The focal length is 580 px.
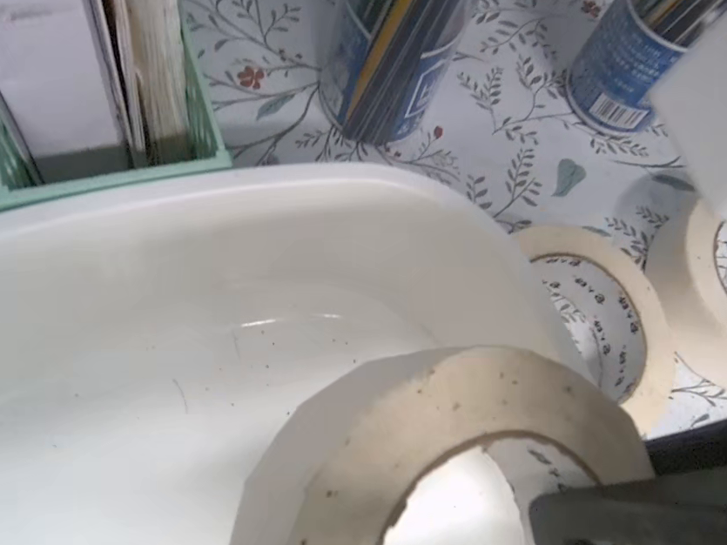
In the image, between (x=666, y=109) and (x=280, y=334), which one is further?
(x=280, y=334)

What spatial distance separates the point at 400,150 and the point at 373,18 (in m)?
0.085

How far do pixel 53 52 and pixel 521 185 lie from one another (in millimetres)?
261

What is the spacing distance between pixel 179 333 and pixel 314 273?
0.234ft

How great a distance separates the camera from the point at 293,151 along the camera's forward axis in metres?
0.347

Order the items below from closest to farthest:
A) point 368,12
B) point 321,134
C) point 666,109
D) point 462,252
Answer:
point 666,109 < point 462,252 < point 368,12 < point 321,134

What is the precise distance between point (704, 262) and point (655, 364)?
72 mm

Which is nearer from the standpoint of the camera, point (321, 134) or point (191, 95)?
point (191, 95)

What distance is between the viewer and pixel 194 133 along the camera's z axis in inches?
11.19

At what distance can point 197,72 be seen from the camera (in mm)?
246

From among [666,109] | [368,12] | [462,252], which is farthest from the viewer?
[368,12]

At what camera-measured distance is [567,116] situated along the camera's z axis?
406 mm

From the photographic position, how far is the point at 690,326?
33.9 cm

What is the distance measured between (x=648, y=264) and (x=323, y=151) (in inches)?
8.21

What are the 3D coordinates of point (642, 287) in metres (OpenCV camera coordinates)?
(0.150, 0.009, 0.321)

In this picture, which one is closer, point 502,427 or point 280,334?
point 502,427

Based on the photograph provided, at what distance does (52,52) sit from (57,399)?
13.7 centimetres

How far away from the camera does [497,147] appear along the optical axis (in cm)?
38.2

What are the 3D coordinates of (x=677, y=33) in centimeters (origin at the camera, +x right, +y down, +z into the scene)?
(17.1, -12.0, 34.0)

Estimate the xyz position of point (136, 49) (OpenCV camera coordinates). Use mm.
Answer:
(-89, -80, 237)

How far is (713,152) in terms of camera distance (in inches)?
4.11

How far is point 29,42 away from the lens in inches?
8.59

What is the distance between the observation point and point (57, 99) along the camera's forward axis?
0.801 ft
